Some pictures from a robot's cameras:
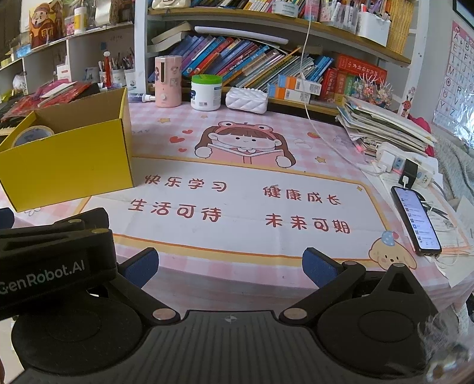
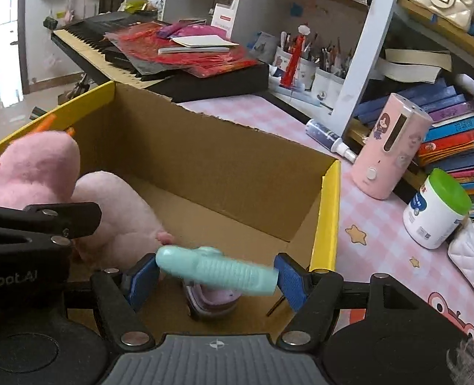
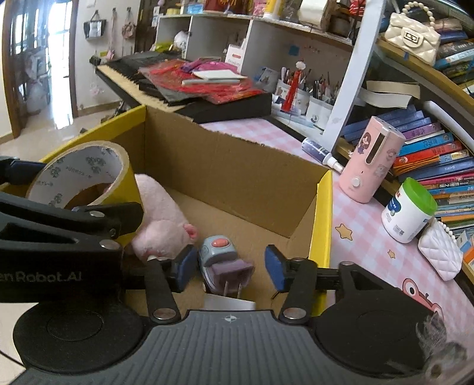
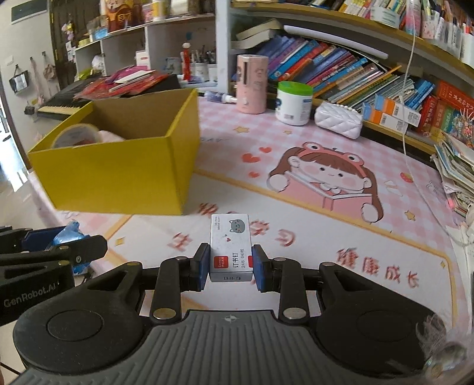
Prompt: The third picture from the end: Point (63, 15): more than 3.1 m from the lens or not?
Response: no

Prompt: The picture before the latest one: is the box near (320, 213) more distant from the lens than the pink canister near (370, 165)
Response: no

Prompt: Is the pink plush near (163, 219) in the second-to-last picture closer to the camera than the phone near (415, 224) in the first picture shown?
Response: yes

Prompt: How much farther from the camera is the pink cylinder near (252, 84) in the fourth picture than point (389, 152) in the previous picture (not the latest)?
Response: 0.208 m

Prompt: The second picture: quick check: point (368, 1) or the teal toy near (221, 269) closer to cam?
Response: the teal toy near (221, 269)

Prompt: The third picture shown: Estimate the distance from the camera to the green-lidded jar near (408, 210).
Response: about 0.302 m

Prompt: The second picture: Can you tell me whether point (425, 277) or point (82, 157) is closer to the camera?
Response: point (82, 157)

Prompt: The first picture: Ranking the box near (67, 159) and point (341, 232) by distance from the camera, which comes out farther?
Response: point (341, 232)

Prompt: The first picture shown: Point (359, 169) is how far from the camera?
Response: about 0.474 m

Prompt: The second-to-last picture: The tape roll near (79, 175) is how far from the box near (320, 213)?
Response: about 0.210 m

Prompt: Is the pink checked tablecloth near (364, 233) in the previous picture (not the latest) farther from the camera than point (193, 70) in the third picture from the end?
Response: no

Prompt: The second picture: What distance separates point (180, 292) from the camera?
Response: about 0.231 m

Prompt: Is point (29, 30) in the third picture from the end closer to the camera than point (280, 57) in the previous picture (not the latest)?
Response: no

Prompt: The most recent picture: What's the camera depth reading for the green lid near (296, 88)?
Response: about 0.474 m

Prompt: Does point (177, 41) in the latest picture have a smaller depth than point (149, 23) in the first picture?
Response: no

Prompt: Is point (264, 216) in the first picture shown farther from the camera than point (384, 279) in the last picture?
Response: yes

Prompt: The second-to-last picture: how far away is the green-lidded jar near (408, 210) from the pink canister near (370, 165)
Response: about 0.114 m

